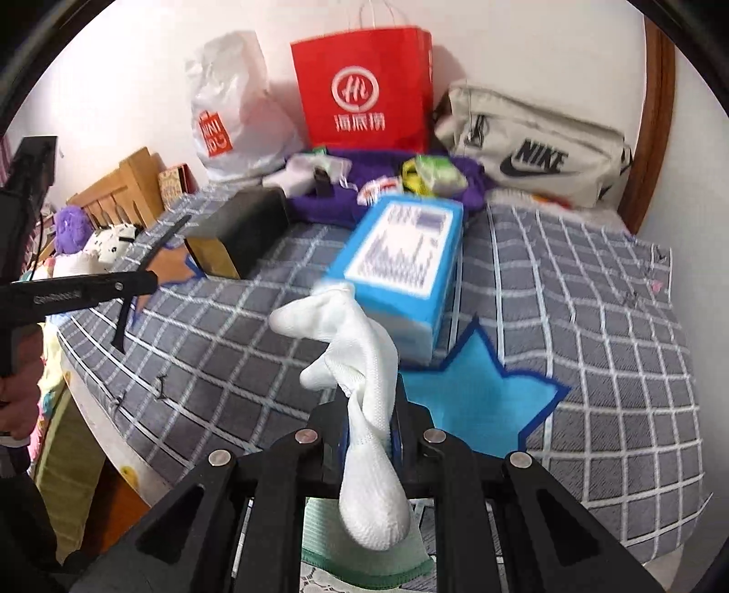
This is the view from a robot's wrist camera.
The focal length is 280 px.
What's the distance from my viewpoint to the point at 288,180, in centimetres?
37.5 cm.
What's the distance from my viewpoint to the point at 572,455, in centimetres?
14.5 cm.
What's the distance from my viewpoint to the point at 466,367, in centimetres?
20.7 cm.
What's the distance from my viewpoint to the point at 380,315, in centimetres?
18.6 cm.
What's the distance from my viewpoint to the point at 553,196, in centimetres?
38.1 cm.
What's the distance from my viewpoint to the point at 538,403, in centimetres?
17.4 cm.
